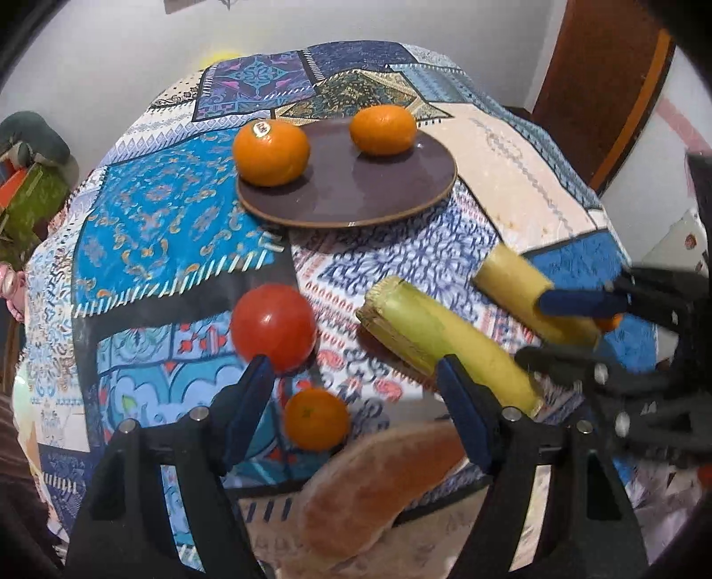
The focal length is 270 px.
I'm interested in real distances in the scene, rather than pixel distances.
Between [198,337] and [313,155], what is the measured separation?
0.196 meters

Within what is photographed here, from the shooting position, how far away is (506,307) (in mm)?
167

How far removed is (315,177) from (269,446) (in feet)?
0.695

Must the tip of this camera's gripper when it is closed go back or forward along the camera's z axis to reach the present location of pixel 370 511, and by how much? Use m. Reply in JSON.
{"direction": "back", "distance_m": 0.035}

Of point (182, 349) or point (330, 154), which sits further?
point (330, 154)

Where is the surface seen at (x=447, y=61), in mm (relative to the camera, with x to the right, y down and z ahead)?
(191, -478, 408)

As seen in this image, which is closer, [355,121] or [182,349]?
[182,349]

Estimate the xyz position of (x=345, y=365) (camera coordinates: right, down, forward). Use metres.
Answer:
(-0.007, 0.045, 0.153)

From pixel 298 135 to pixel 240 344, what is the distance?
16.5 centimetres

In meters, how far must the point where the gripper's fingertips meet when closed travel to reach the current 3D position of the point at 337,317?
0.042

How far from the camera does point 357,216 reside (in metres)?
0.194

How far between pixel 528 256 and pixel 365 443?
19.3 cm

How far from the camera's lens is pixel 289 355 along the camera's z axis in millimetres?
133

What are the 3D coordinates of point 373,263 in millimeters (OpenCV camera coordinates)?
(11, -16, 187)

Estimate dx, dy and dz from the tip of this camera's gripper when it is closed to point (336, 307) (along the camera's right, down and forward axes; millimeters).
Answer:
(-13, -23, 40)

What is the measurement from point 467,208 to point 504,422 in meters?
0.192

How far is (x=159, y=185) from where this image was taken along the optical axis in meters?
0.222

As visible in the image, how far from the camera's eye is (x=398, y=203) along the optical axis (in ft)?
0.651

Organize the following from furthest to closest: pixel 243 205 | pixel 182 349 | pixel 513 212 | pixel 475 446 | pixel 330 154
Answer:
1. pixel 330 154
2. pixel 513 212
3. pixel 243 205
4. pixel 182 349
5. pixel 475 446

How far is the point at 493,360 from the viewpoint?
0.116 m

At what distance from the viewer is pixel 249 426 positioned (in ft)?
0.248

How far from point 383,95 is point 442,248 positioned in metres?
0.303

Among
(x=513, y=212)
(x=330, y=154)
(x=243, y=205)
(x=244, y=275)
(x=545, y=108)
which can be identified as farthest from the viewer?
(x=545, y=108)

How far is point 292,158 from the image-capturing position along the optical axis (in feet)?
0.628

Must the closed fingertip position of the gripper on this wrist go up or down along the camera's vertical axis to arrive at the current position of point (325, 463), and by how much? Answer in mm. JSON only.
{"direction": "down", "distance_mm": 58}

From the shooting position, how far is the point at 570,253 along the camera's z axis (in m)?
0.205

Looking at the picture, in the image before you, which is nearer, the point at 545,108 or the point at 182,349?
the point at 182,349
